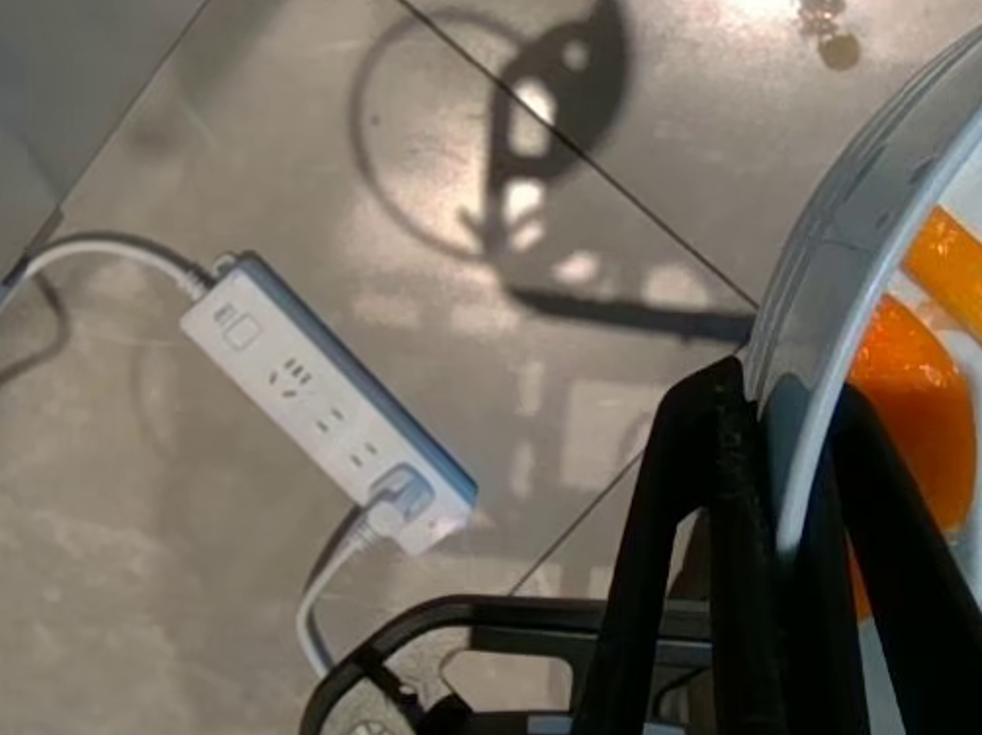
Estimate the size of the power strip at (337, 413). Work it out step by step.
Actual size ≈ 20.8 cm
Edge pixels: (214, 286), (451, 531)
Apparent size = √((451 - 214)² + (531 - 286)²) = 341 px
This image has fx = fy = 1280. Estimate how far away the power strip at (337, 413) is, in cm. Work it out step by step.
Depth = focal length · actual size / apparent size = 1280 · 20.8 / 341 = 78.1 cm
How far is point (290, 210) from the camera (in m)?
0.775
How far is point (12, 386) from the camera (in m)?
0.812
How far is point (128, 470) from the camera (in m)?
0.838
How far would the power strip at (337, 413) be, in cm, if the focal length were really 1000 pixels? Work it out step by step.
Depth = focal length · actual size / apparent size = 1000 · 20.8 / 341 = 61.0 cm
